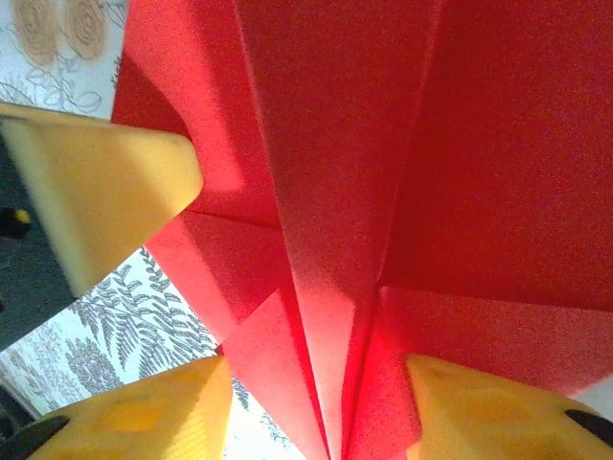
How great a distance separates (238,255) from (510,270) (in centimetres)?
6.8

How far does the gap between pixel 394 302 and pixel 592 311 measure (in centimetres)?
4.2

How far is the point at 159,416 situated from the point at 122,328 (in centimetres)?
15.4

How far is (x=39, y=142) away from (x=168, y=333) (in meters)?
0.132

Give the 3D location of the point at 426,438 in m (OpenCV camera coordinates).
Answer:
(0.023, 0.040, 0.072)

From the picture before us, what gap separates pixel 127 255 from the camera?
0.264 feet

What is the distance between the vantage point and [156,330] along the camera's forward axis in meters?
0.183

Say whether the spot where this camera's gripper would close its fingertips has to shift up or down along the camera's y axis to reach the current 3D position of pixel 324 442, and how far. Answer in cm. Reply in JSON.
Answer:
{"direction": "down", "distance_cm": 3.4}

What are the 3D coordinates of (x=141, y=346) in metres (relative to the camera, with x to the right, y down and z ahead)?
(-0.089, 0.062, 0.197)

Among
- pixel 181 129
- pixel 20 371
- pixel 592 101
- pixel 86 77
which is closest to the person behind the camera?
pixel 592 101

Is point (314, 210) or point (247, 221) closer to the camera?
point (314, 210)

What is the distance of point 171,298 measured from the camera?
16.8cm

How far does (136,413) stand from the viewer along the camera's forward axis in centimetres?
7.1

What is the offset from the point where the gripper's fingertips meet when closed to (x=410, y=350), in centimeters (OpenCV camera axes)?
(2.6, -0.4, 0.5)

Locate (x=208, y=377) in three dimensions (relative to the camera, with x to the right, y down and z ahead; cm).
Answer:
(-2.1, 3.0, 7.7)

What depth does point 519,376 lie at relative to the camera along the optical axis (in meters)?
0.084

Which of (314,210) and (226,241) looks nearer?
(314,210)

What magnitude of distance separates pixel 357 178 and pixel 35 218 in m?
0.062

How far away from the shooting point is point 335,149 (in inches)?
3.02

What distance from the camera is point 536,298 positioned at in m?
0.079

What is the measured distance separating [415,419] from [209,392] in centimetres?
4.4

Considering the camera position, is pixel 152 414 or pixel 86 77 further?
pixel 86 77

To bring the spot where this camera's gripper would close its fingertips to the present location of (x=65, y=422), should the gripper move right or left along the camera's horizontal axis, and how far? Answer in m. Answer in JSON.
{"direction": "left", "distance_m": 0.042}

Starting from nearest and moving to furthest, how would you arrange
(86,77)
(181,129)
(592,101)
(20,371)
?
(592,101) → (181,129) → (86,77) → (20,371)

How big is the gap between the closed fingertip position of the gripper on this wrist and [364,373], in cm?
2.1

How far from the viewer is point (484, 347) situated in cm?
8.8

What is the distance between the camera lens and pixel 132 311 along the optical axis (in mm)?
192
